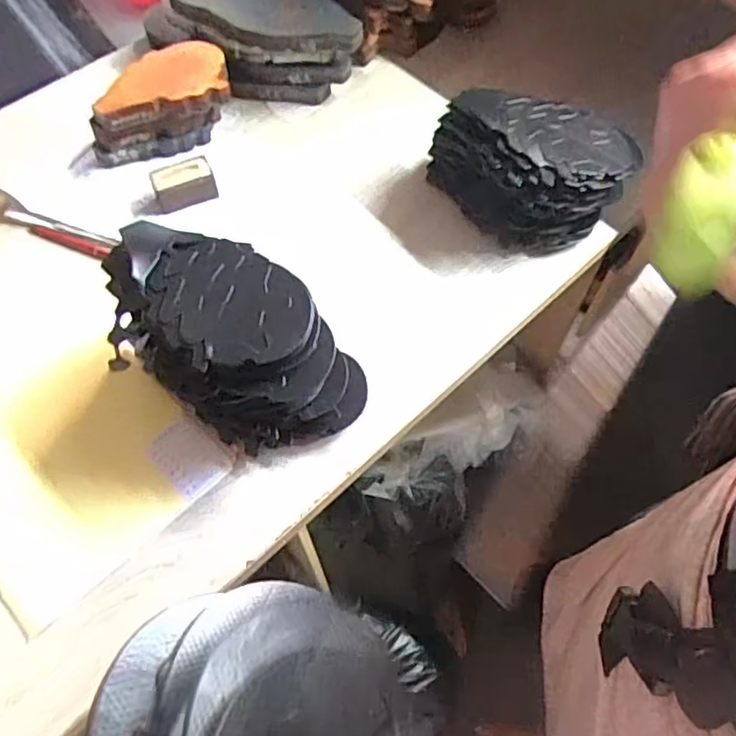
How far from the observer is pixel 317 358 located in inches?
18.88

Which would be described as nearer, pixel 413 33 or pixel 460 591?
pixel 413 33

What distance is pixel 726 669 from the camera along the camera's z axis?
31.0cm

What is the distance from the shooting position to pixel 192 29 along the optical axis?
2.585 feet

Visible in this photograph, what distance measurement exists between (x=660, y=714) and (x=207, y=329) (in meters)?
0.39

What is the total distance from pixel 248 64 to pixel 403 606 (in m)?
0.94

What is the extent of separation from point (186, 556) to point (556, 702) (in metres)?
0.42

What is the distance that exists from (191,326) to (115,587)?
22.5 cm

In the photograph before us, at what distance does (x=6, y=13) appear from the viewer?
106.8 centimetres

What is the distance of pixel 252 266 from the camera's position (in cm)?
48.1

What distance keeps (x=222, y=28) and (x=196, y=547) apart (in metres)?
0.61

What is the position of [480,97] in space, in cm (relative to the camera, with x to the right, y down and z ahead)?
(11.3, -27.3, 62.7)

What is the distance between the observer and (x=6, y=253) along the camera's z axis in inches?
27.43

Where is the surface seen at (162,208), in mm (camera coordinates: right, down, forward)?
(-233, -180, 699)

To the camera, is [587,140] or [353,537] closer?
[587,140]

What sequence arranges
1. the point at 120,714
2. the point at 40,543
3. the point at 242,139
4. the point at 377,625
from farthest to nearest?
the point at 377,625 → the point at 242,139 → the point at 40,543 → the point at 120,714

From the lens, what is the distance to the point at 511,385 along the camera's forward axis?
116.1 cm

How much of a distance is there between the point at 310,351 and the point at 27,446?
28.8cm

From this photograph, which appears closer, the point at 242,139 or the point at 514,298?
the point at 242,139

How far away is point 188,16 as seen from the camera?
0.78m

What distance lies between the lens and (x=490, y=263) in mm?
662

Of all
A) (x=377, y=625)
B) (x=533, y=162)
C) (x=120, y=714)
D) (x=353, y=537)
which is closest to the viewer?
(x=120, y=714)

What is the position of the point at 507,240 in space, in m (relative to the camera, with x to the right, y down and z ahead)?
(0.148, -0.135, 0.658)
